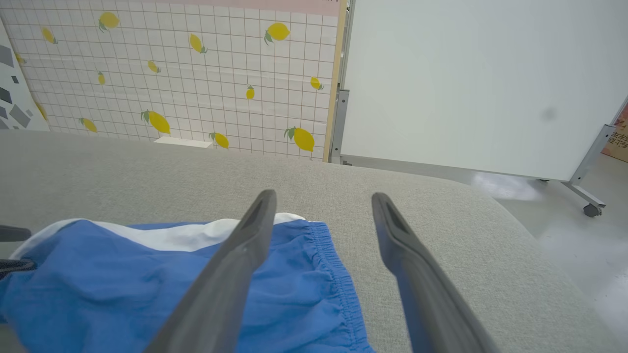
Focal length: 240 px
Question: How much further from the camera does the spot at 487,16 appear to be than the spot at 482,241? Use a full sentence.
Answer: With the spot at 482,241 set to zero depth, the spot at 487,16 sits at 51.9 cm.

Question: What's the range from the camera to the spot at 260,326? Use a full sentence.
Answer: Seen from the camera, the spot at 260,326 lies at a depth of 14.3 cm.

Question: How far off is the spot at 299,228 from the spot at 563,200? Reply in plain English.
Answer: Straight-line distance, the spot at 563,200 to the spot at 299,228: 145.6 cm.

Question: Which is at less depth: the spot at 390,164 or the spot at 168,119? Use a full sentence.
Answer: Depth-wise, of the spot at 390,164 and the spot at 168,119, the nearer is the spot at 168,119.

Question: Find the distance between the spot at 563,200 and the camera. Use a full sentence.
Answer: The spot at 563,200 appears at a camera distance of 108.5 cm.

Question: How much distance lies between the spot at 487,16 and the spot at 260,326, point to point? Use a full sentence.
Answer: distance from the spot at 487,16 to the spot at 260,326 is roughly 111.6 cm

